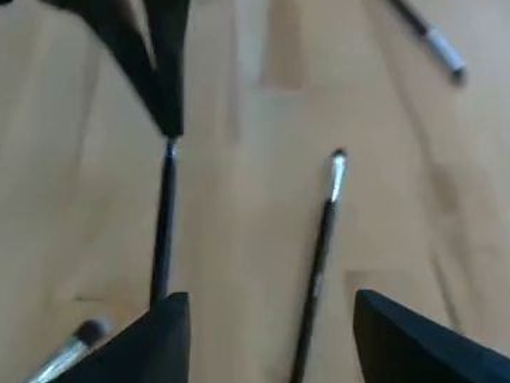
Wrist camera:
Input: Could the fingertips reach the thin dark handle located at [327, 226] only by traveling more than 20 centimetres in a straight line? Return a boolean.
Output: false
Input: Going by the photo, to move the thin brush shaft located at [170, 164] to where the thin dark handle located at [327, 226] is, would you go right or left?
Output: right
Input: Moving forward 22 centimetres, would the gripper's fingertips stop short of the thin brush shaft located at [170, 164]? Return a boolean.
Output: false
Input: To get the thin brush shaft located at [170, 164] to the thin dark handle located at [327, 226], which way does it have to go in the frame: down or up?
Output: down
